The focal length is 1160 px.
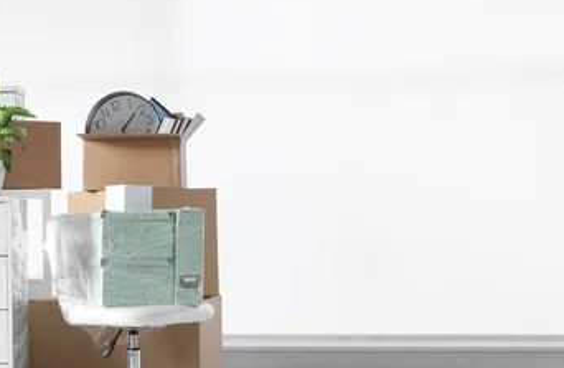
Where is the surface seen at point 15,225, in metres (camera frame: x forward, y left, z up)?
(3.72, 0.86, -0.13)

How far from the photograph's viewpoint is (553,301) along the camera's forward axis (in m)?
4.85

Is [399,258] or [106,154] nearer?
[106,154]

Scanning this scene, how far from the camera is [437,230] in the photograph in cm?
486

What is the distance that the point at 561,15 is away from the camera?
16.0 feet

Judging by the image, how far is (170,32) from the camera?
4.93 meters

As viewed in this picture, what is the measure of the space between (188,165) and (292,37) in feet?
2.28

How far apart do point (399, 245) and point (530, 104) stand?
0.79 m

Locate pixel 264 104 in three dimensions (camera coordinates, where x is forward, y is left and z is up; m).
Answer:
(4.90, 0.07, 0.33)

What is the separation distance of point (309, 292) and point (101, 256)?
150 centimetres

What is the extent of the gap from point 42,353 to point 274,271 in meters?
1.15

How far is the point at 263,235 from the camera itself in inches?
192

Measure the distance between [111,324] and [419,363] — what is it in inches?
71.5

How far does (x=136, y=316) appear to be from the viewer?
348 cm

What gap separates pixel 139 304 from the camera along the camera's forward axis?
3.55 metres

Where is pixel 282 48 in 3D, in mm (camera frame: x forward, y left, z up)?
(4901, -3, 569)

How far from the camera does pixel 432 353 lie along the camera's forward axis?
4.92 metres

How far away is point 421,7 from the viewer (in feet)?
16.0

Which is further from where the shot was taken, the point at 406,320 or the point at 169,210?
the point at 406,320

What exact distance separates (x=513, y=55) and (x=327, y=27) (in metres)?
0.78
